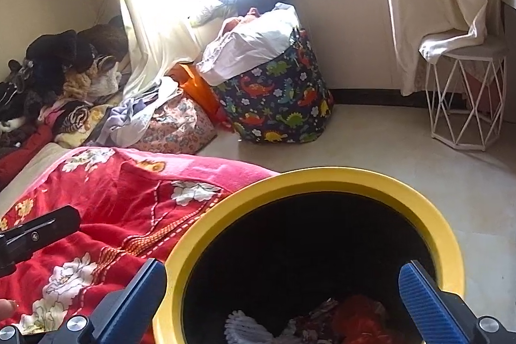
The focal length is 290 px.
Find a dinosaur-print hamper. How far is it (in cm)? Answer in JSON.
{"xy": [281, 100], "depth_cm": 121.1}
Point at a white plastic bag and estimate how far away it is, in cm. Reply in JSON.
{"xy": [255, 42], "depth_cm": 106.5}
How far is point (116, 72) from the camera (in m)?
1.56
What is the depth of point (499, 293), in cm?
56.6
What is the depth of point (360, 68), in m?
1.36
